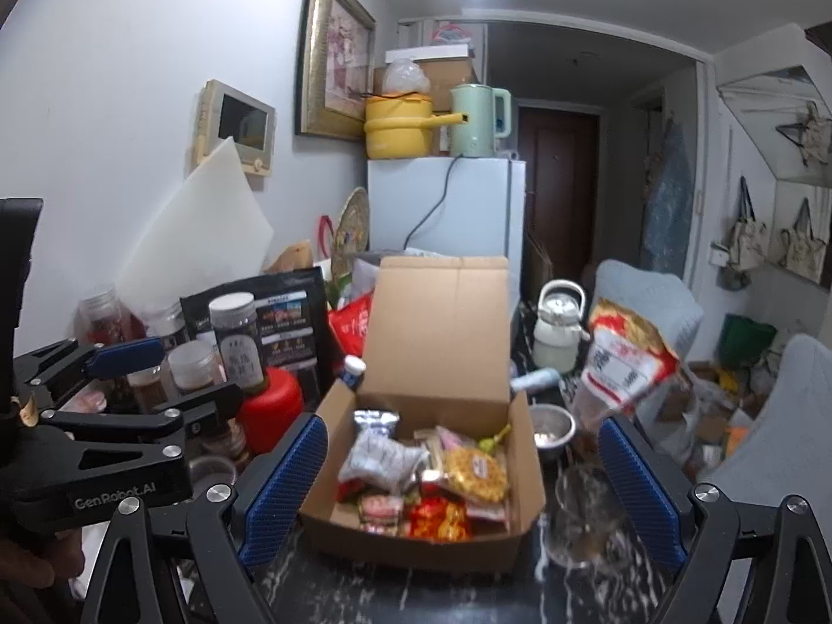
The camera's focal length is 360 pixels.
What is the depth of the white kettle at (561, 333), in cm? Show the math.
True span ≈ 18.9 cm
Edge pixels: (556, 369), (569, 281)
Span in the image = √((569 - 556)² + (369 - 281)²) = 89 px
Depth = focal length · true span / span in the image = 360 · 18.9 / 89 = 76.4 cm
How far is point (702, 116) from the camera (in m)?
1.438
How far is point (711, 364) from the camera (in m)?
1.928
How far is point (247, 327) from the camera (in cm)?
36.1
